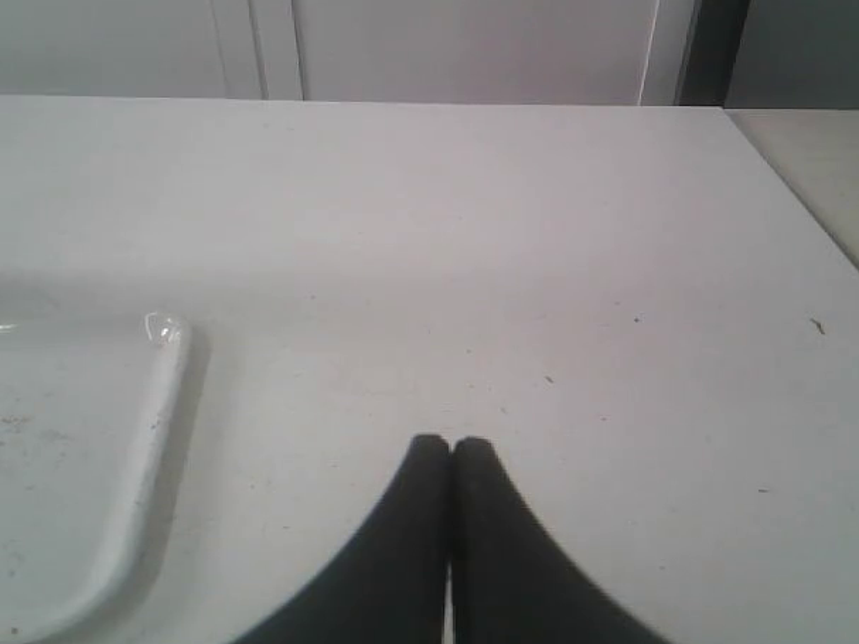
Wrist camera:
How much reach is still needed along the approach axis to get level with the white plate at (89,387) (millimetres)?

226 mm.

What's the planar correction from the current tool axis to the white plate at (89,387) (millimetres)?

183 mm left / 95 mm down.

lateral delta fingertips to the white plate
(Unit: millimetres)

183 mm left.

